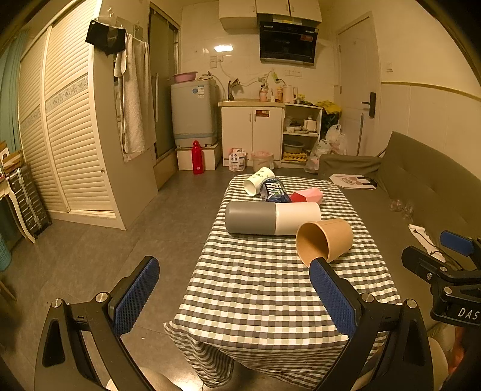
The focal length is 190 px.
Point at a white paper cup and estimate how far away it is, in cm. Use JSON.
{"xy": [252, 183], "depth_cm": 53.3}
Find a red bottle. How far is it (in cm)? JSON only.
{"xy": [197, 166], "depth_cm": 205.7}
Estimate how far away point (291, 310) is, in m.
0.237
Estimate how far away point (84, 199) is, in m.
1.146
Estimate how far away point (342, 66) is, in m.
1.551
